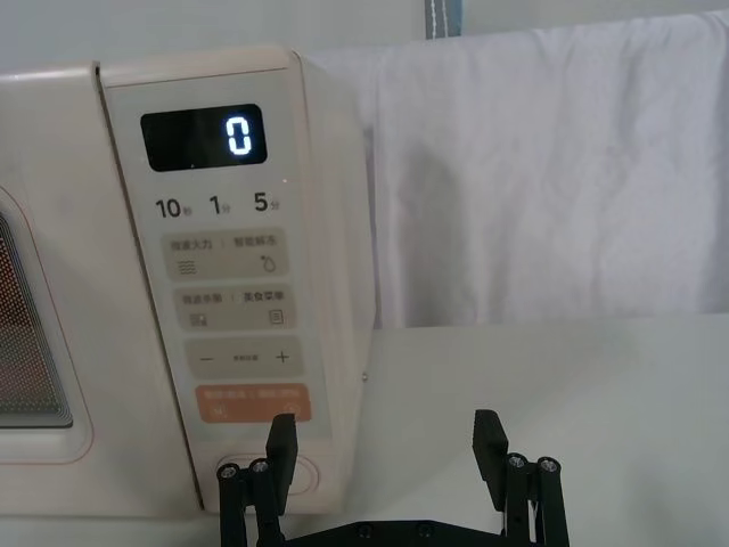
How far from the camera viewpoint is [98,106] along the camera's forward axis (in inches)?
7.35

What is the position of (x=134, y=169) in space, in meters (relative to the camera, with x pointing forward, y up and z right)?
(0.195, 0.047, -0.100)

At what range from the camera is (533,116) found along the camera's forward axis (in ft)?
1.629

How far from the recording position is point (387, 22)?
0.684 metres

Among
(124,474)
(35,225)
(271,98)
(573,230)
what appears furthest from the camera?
(573,230)

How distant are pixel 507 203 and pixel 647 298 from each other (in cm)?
21.4

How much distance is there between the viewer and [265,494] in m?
0.145

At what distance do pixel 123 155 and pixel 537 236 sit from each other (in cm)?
46.8

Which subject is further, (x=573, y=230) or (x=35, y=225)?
(x=573, y=230)

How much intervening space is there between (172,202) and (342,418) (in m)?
0.145

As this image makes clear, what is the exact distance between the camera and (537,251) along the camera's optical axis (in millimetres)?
546

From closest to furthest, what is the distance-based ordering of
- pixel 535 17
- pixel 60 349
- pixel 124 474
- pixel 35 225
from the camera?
pixel 35 225
pixel 60 349
pixel 124 474
pixel 535 17

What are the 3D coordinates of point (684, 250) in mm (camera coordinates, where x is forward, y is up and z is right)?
(528, 31, 381)

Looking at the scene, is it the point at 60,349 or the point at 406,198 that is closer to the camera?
the point at 60,349

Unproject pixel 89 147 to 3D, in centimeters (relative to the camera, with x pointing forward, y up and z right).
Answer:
(19.3, 5.6, -11.9)

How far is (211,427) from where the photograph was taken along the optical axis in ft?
0.781

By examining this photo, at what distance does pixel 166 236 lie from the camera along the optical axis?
0.669ft

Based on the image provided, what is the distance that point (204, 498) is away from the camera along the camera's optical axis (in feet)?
0.837

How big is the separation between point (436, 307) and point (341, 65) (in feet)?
1.013

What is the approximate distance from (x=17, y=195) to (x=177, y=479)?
0.168 metres

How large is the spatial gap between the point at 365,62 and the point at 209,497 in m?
0.438

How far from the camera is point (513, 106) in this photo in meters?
0.494

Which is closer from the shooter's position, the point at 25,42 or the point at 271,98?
the point at 271,98
